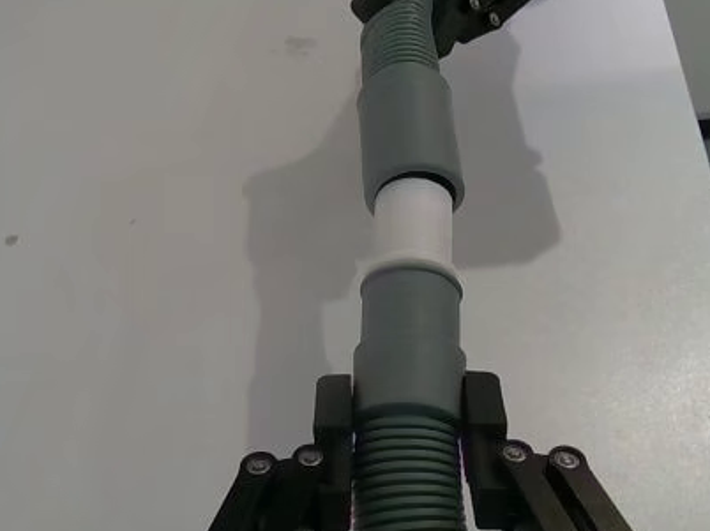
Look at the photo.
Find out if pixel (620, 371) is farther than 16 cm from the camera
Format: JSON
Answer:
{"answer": true}
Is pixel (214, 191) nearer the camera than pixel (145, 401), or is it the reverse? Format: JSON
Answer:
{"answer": "pixel (145, 401)"}
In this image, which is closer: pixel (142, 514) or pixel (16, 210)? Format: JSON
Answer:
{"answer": "pixel (142, 514)"}
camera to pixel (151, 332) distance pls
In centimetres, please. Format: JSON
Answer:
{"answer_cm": 27}
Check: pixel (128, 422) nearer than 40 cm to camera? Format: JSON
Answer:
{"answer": true}
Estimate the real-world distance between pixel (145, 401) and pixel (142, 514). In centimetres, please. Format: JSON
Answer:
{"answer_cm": 4}
